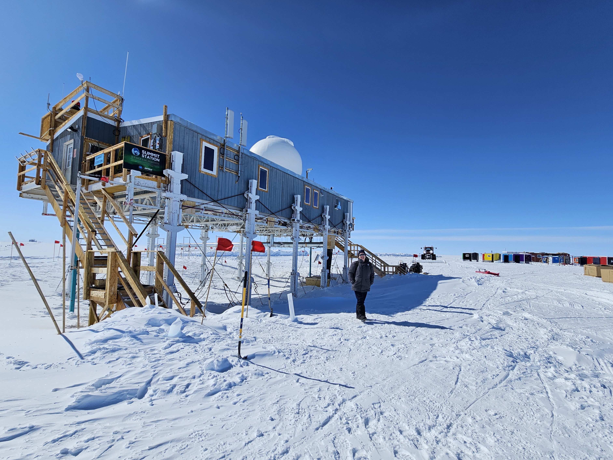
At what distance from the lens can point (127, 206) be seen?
1422cm

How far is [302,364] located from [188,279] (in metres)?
25.4

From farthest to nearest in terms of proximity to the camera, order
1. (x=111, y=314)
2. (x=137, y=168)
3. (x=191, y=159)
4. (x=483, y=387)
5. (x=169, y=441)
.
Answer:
(x=191, y=159), (x=137, y=168), (x=111, y=314), (x=483, y=387), (x=169, y=441)

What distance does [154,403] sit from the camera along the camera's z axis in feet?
12.0

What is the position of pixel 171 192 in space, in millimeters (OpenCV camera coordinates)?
(-5524, -1536, 12057)

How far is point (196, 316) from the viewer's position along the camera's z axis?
916 cm

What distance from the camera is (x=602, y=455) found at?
127 inches

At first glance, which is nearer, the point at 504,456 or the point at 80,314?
the point at 504,456

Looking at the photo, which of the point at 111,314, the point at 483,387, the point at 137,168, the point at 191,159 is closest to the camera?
the point at 483,387

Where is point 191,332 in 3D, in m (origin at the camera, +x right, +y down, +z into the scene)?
(-2.39, 2.12, 6.09)

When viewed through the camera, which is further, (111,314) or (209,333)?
(111,314)

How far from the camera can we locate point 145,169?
1119cm

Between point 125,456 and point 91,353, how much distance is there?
2582 mm

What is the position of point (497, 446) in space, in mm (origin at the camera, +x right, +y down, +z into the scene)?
(2088, 2367, 3293)

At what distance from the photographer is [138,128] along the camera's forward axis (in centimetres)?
1362

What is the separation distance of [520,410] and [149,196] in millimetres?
14397

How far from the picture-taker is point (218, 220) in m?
20.5

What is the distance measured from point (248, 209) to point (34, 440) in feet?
44.2

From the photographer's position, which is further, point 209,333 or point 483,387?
point 209,333

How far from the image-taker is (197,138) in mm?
13236

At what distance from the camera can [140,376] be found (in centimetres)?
411

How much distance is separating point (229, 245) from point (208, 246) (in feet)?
80.8

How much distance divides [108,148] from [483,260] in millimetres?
74474
